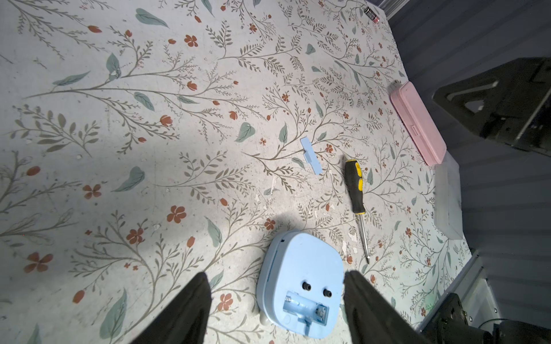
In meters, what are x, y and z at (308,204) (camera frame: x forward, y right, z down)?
(0.272, 0.048, 0.043)

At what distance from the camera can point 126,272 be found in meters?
0.161

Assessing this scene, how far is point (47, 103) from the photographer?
16.1 cm

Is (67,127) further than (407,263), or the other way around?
(407,263)

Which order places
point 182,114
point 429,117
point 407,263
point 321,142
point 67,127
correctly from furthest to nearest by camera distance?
point 429,117
point 407,263
point 321,142
point 182,114
point 67,127

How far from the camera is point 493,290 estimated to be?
0.504 meters

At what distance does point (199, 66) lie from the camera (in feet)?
0.781

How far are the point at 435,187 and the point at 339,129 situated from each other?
12.93 inches

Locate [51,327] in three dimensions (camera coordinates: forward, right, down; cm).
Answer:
(13.5, -15.6, 10.2)

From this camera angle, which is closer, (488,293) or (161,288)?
(161,288)

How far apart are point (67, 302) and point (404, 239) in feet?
1.507

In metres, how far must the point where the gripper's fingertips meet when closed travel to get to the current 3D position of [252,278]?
0.132

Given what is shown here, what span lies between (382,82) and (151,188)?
1.706ft

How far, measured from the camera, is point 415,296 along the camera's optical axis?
342 mm

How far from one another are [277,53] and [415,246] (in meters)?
0.421

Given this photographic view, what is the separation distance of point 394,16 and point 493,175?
0.514 meters

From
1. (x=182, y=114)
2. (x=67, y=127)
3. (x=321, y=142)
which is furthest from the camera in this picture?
(x=321, y=142)

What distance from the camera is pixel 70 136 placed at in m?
0.164

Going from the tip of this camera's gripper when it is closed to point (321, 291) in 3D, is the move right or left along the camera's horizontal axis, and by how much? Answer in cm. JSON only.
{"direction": "right", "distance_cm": 5.0}

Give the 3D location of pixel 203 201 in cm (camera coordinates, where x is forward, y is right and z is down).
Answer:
(20.4, -7.5, 2.9)

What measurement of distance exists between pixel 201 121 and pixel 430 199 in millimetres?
519

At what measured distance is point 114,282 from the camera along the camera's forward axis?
156mm

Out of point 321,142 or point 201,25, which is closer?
point 201,25

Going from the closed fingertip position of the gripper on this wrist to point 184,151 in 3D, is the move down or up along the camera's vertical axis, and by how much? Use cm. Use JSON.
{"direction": "up", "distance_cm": 7.1}

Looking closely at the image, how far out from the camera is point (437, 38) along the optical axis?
1.738 ft

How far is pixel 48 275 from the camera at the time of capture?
0.459 ft

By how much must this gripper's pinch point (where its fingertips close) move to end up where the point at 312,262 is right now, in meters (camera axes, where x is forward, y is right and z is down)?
(0.112, 0.040, 0.040)
